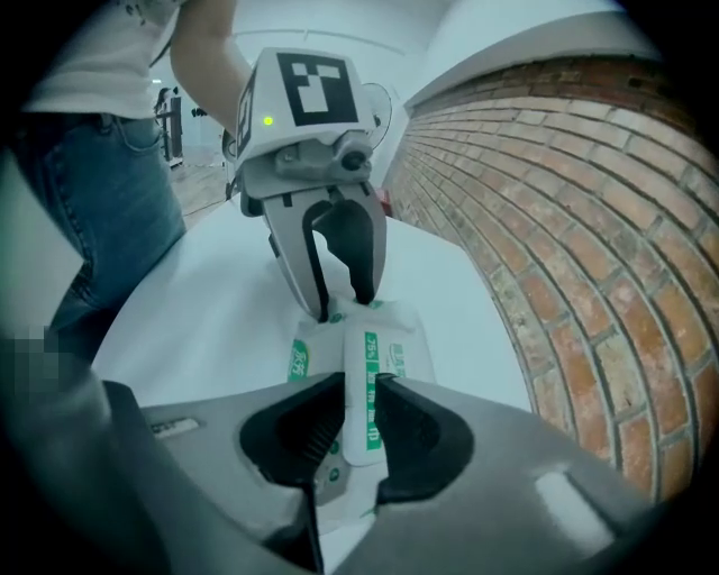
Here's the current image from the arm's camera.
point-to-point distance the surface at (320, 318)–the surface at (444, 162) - 36.8 in.
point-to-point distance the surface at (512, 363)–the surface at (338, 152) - 15.7 in.
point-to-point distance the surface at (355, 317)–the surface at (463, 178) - 27.5 in.
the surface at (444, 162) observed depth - 26.1 in.
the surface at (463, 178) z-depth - 20.4 in.
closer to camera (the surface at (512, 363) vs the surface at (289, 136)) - The surface at (289, 136).
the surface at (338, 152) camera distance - 3.8 in.
